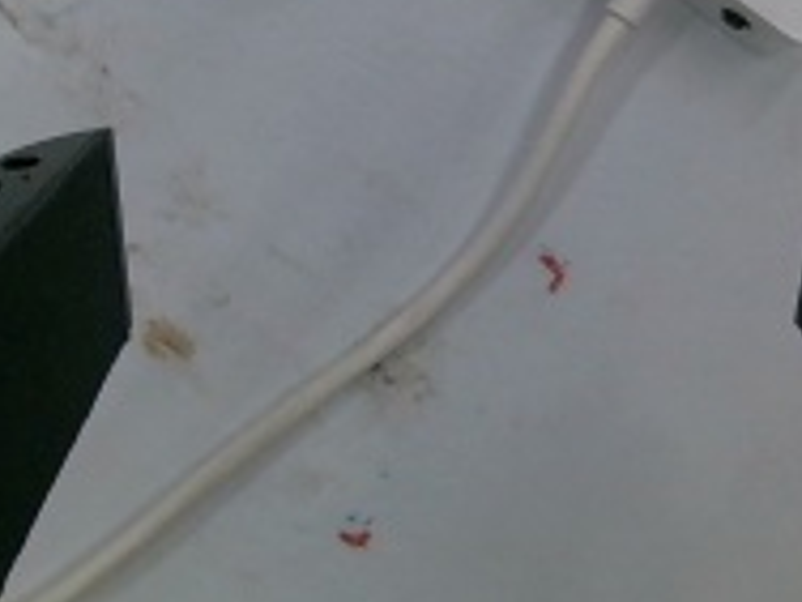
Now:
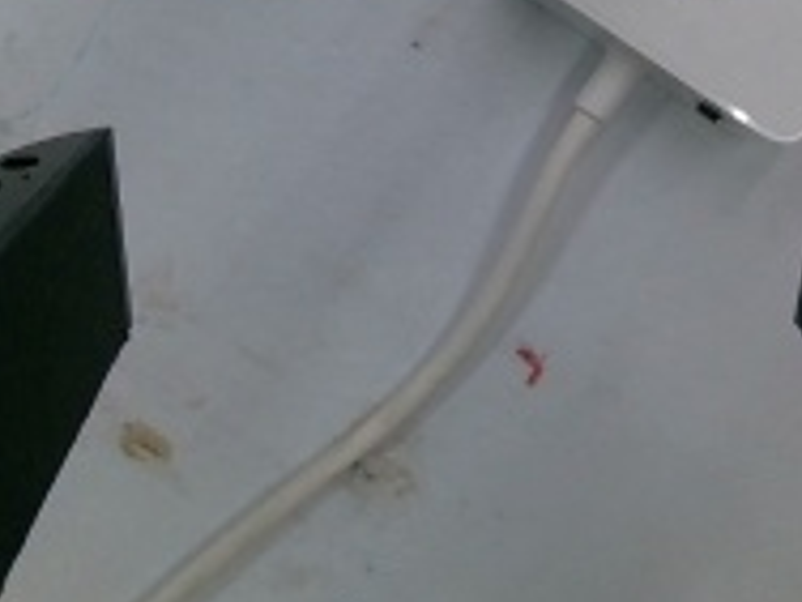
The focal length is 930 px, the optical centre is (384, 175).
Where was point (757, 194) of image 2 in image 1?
[776, 110]
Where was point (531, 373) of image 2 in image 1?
[552, 280]
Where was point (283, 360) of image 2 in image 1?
[310, 261]
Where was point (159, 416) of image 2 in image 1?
[184, 314]
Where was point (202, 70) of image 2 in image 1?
out of view
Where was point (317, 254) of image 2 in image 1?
[349, 155]
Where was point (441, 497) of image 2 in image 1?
[460, 403]
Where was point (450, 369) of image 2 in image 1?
[474, 272]
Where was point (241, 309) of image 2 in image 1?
[270, 208]
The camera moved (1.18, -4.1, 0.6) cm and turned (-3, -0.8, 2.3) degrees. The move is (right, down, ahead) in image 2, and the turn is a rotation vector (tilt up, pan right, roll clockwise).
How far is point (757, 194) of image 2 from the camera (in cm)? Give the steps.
Same point in image 1: (776, 110)
Lens distortion: small
Corrected for the turn = (776, 110) rotated by (3, 0.8, -2.3) degrees = (790, 44)
Parallax in y = 44 − 194 = -150 px
Pixels from centre = 44 − 175 = -131 px
Depth = (focal length × move down − pixels from centre × move ahead) ÷ parallax = (930 × (-4.1) − (-131) × 0.6) ÷ (-150) = (-3813 − (-78.6)) ÷ (-150) = -3734.4 ÷ (-150) = 24.9 cm
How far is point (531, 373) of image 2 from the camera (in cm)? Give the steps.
Same point in image 1: (552, 280)
Lens distortion: small
Corrected for the turn = (552, 280) rotated by (3, 0.8, -2.3) degrees = (568, 224)
Parallax in y = 224 − 373 = -149 px
Pixels from centre = 224 − 175 = 49 px
Depth = (focal length × move down − pixels from centre × move ahead) ÷ parallax = (930 × (-4.1) − 49 × 0.6) ÷ (-149) = (-3813 − 29.4) ÷ (-149) = -3842.4 ÷ (-149) = 25.8 cm
